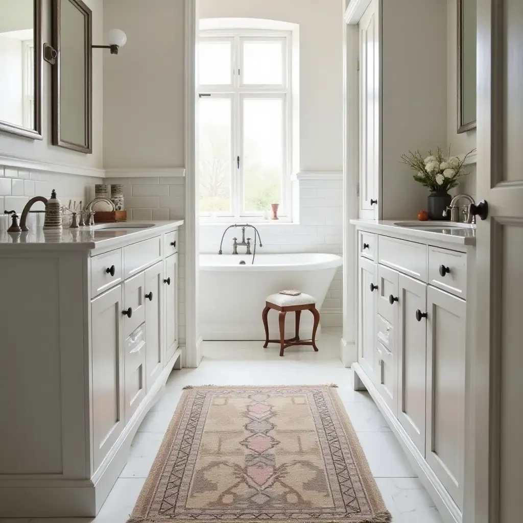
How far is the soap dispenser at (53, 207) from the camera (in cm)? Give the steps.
Opposite edges: (52, 189), (52, 229)
True span ≈ 17.4 cm
Span in the image = 229 - 189 = 40 px
Focal length ≈ 560 px
Depth = focal length · true span / span in the image = 560 · 17.4 / 40 = 243.6 cm
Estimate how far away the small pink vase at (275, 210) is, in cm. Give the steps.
Opposite edges: (274, 203), (274, 219)
True span ≈ 16.4 cm
Span in the image = 219 - 203 = 16 px
Depth = focal length · true span / span in the image = 560 · 16.4 / 16 = 574.0 cm
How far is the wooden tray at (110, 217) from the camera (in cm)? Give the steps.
Opposite edges: (93, 217), (126, 215)
True span ≈ 21.0 cm
Span in the image = √((126 - 93)² + (217 - 215)²) = 33 px
Depth = focal length · true span / span in the image = 560 · 21.0 / 33 = 356.4 cm
